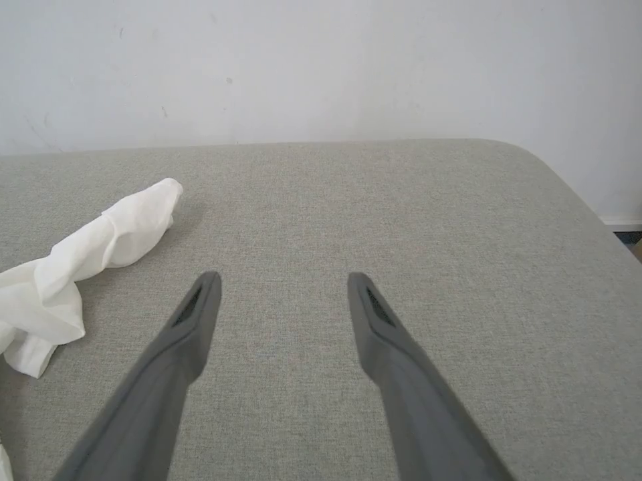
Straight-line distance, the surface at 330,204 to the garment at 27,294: 26.9 centimeters.
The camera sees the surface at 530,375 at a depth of 23.2 centimeters.
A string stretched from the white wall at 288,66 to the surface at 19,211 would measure 41.5 centimeters.
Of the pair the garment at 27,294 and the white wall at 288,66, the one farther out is the white wall.
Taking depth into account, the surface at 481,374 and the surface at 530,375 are 3.3 centimeters apart.
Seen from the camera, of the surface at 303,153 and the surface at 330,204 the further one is the surface at 303,153.
